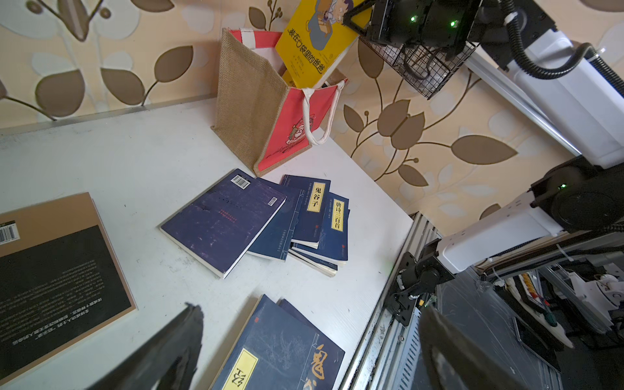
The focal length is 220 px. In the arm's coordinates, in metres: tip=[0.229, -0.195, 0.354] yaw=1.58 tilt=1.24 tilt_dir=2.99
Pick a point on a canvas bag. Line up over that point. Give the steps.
Canvas bag: pixel (269, 115)
Going straight down, the gripper lands at: (220, 375)
Offset right in the picture ~ -0.024 m, after correcting for the viewing angle (in raw pixels, the point is right of the landing spot)
Offset up in the picture ~ 0.402 m
Picture right, in the arm's axes = (cos(yaw), sin(yaw)) = (cos(1.58), sin(1.58)) = (-0.009, 1.000)
Picture up, in the arm's axes = (-sin(yaw), cos(yaw)) = (-1.000, -0.009)
Move = offset right * picture right + offset up * picture up = -0.024 * (-0.009, 1.000) + 0.402 * (-1.000, -0.009) = (-0.402, -0.028) m
New position = tip + move = (0.229, -0.195) + (-0.402, -0.028) = (-0.173, -0.223) m
Distance to move = sqrt((-0.402)**2 + (-0.028)**2) = 0.403 m
Lined up before the move (within 0.02 m)? 0.403 >= 0.02, so no
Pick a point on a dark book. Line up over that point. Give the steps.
Dark book: pixel (306, 236)
Going straight down, the gripper lands at: (220, 375)
Offset right in the picture ~ 0.117 m
Offset up in the picture ~ 0.225 m
Picture right, in the arm's axes = (cos(yaw), sin(yaw)) = (cos(1.58), sin(1.58)) = (-0.009, 1.000)
Picture up, in the arm's axes = (-sin(yaw), cos(yaw)) = (-1.000, -0.009)
Move = offset right * picture right + offset up * picture up = 0.117 * (-0.009, 1.000) + 0.225 * (-1.000, -0.009) = (-0.226, 0.115) m
New position = tip + move = (0.229, -0.195) + (-0.226, 0.115) = (0.003, -0.080) m
Distance to move = sqrt((-0.226)**2 + 0.115**2) = 0.254 m
Lined up before the move (within 0.02 m)? 0.254 >= 0.02, so no
